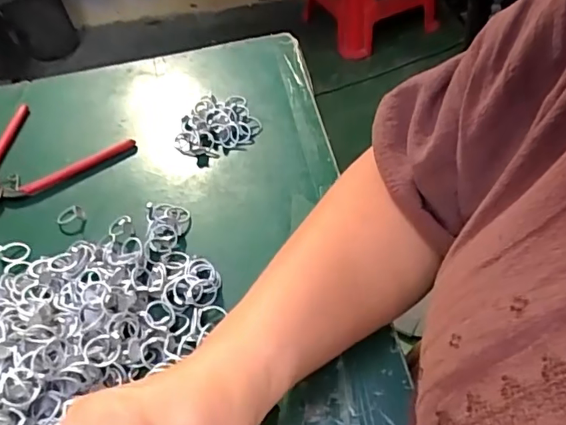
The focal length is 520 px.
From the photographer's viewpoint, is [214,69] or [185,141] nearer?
[185,141]

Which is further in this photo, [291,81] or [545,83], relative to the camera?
[291,81]

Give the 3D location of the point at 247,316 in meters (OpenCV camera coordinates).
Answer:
(-0.018, 0.053, 0.266)

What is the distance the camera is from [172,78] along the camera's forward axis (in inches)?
21.00

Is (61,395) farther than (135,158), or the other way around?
(135,158)

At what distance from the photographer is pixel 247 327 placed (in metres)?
0.258

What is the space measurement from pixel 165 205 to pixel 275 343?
200 millimetres

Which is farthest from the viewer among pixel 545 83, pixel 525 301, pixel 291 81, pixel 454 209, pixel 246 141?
pixel 291 81

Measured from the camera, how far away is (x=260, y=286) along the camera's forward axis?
287 millimetres

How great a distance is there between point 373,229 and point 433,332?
3.04 inches

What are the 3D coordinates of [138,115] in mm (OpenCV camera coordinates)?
(-138, -93, 500)

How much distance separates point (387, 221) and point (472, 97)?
0.084m

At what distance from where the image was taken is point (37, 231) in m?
0.420

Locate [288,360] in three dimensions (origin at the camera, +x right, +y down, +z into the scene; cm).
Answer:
(0.3, 7.1, 25.0)

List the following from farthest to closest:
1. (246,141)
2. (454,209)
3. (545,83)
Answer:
(246,141) > (454,209) > (545,83)

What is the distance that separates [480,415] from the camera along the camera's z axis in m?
0.209

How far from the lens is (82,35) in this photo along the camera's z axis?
187.6 centimetres

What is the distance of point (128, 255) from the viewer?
379 millimetres

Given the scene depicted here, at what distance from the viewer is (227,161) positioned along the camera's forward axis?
45.1 cm

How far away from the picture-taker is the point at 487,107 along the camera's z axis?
248mm

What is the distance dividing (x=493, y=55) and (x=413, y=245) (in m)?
0.111

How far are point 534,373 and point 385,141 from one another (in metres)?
0.164

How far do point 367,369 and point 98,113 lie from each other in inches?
14.36
